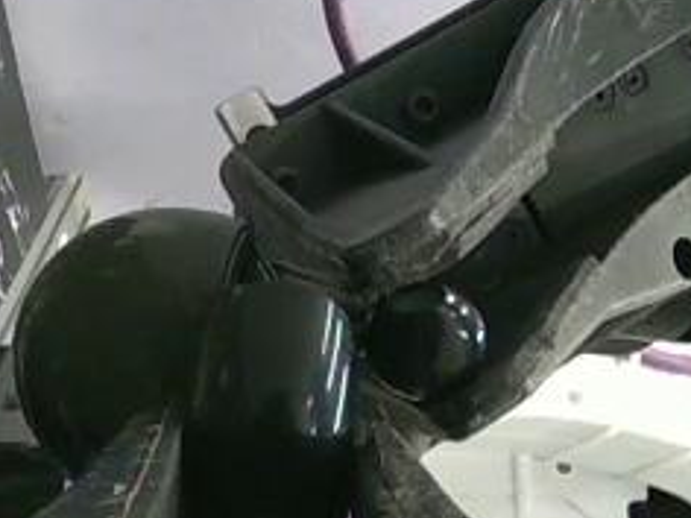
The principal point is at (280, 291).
- What is the 3D position of the earbud relative to the camera, given as x, y, z in metres with axes x right, y down, z forward?
= (0.018, 0.006, 0.141)
